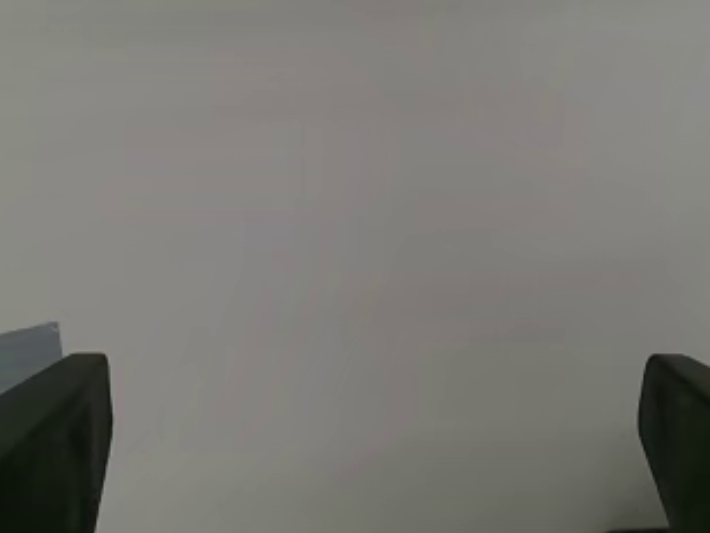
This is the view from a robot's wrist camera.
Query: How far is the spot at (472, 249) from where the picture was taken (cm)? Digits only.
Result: 29.4
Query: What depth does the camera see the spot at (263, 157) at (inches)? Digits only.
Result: 10.8
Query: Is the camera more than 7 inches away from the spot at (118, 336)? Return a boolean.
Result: true
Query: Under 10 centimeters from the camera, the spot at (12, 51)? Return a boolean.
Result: false
